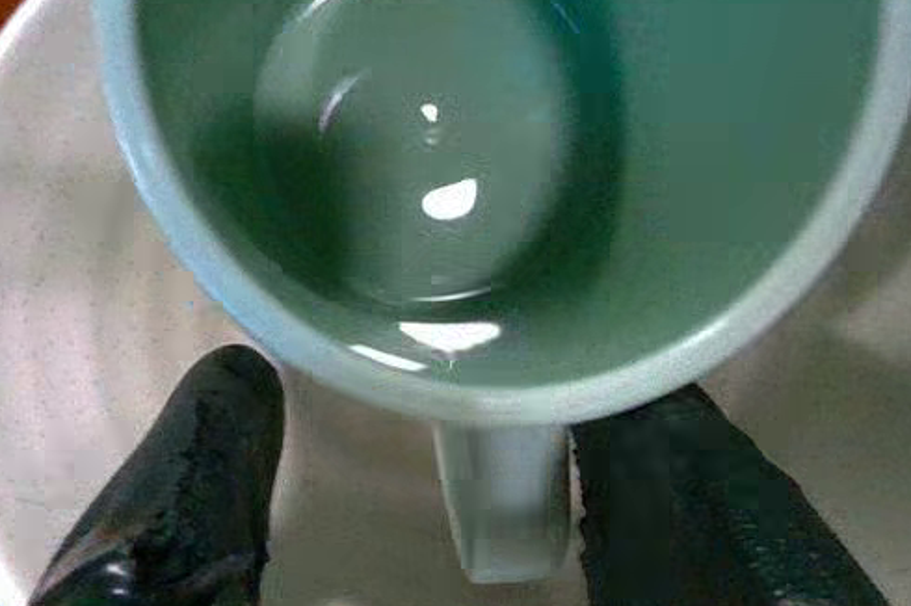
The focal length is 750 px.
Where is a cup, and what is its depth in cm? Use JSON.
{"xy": [502, 153], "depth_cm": 11.8}
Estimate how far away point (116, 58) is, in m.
0.07
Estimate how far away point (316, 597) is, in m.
0.11
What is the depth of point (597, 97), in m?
0.11
